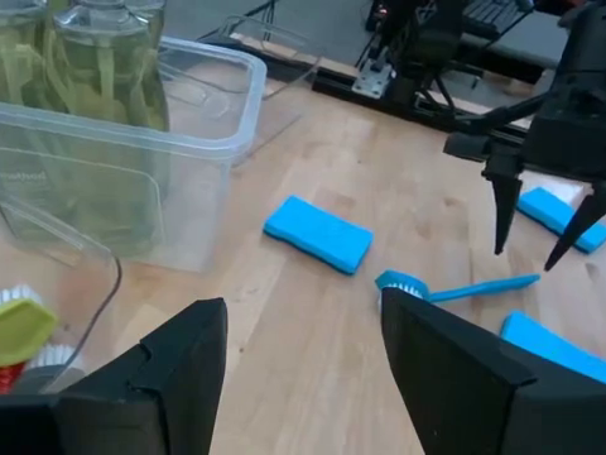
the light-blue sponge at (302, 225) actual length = 103 mm.
